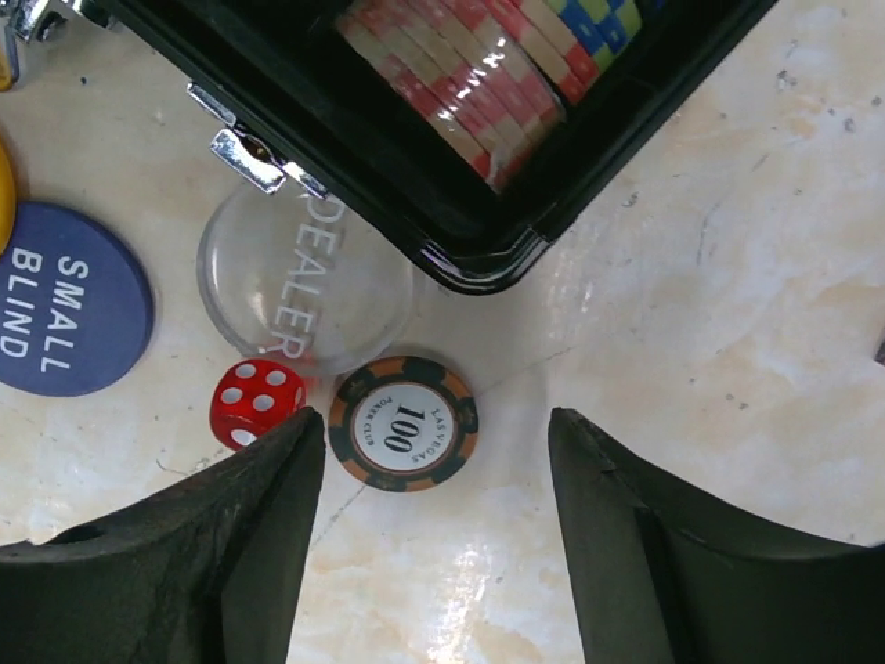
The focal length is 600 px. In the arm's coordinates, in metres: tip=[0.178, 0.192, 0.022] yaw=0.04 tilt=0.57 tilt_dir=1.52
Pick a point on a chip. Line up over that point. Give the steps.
Chip: pixel (404, 418)
Where the gripper would land: (438, 404)
Gap right in the picture ≈ -0.008 m
Gap up in the picture ≈ -0.004 m
Picture right, in the arm's axes = (cos(yaw), sin(yaw)) = (cos(0.04), sin(0.04)) = (0.999, 0.040)
Picture up, in the arm's axes = (-sin(yaw), cos(yaw)) = (-0.040, 0.999)
Move = gap right × picture right + gap up × picture up = -0.008 × (0.999, 0.040) + (-0.004) × (-0.040, 0.999) = (-0.008, -0.004) m
Target = tip + move = (0.178, 0.192) + (-0.008, -0.004) = (0.170, 0.188) m
Length of the move = √((-0.008)² + (-0.004)²) = 0.009 m
Already lined up (within 0.02 m)? 0.009 < 0.02, so yes
